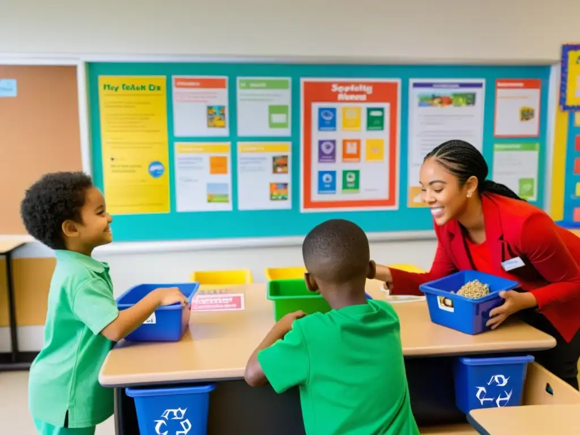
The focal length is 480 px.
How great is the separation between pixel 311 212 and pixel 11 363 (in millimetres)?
2312

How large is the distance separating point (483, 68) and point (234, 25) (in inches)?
70.7

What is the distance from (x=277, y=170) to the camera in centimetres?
335

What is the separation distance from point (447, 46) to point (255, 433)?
2852mm

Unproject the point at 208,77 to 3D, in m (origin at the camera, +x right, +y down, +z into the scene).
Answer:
(-0.55, -0.93, 3.21)

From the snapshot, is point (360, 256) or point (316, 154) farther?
point (316, 154)

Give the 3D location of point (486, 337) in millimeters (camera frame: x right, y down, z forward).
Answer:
(666, 408, 1636)

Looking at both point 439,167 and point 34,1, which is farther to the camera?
point 34,1

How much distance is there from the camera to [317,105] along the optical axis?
332 cm

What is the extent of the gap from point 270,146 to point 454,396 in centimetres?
204

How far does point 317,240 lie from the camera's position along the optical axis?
133cm

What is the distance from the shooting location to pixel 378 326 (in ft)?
4.22

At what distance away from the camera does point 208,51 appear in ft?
10.4

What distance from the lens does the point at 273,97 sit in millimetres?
3275

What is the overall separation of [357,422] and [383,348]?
0.20 meters

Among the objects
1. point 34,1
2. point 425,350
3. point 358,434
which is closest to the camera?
point 358,434

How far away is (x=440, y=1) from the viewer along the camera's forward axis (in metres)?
3.32

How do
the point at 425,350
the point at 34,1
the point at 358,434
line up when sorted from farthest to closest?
1. the point at 34,1
2. the point at 425,350
3. the point at 358,434

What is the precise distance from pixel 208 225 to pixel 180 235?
20cm

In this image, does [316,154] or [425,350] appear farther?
[316,154]

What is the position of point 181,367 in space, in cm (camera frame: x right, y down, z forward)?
(-32, 45, 144)

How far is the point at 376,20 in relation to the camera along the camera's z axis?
3.29 m

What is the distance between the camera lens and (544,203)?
3621 millimetres
